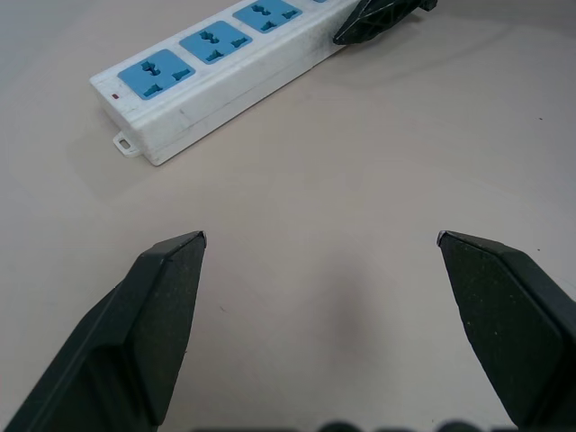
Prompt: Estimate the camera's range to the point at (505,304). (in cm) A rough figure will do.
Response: 7 centimetres

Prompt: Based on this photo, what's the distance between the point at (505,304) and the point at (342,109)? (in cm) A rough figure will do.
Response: 17 centimetres

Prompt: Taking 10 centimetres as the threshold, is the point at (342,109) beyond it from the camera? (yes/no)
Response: Yes

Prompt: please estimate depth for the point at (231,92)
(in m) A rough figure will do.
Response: 0.20 metres

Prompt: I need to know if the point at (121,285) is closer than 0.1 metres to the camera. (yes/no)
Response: Yes

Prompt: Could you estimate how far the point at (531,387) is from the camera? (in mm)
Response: 65 millimetres

